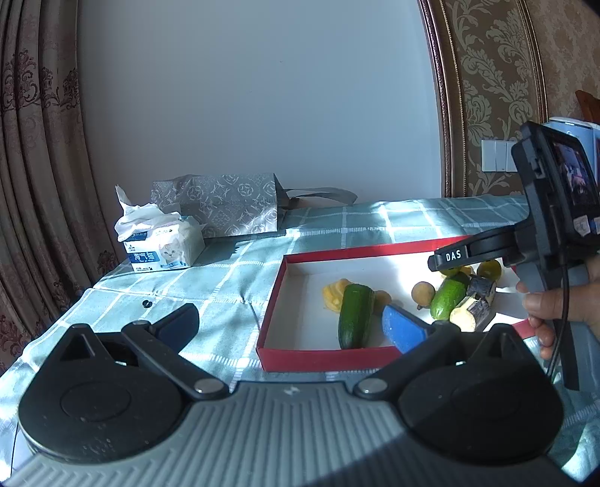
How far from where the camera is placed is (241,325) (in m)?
0.314

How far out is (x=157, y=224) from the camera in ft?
1.518

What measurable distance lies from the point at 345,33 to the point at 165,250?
2.345 ft

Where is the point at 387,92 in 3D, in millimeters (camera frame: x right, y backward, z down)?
(269, -667, -401)

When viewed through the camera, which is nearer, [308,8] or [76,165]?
[308,8]

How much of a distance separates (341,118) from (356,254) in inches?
19.40

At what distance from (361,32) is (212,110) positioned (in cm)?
50.2

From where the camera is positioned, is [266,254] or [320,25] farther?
[320,25]

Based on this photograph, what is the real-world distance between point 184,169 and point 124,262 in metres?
0.427

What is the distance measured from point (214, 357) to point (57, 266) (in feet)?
2.698

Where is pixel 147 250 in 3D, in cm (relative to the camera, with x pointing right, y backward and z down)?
(-25.8, -45.6, 2.4)

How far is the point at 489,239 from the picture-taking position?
6.84 inches

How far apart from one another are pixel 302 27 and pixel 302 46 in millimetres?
61

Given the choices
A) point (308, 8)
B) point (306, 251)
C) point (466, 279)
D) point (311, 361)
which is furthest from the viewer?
point (308, 8)

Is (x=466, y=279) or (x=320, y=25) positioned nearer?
(x=466, y=279)

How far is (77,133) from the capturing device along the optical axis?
81.1 centimetres

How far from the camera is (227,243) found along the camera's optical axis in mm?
552

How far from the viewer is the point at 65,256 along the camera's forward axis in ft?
2.306

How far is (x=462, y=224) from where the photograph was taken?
1.534 ft

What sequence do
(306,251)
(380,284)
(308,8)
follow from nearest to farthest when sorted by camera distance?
(380,284)
(306,251)
(308,8)

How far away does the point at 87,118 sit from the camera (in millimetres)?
831

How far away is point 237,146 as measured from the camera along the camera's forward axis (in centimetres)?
80.7

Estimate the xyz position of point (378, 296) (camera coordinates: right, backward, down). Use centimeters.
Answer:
(9.5, -28.8, 6.4)
